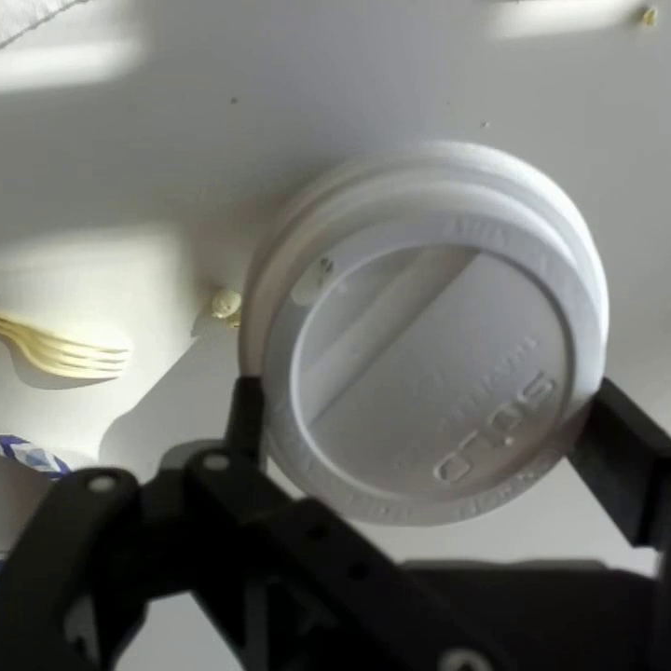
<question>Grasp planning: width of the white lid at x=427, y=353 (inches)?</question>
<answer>3.2</answer>
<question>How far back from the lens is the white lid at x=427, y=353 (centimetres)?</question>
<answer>15.2</answer>
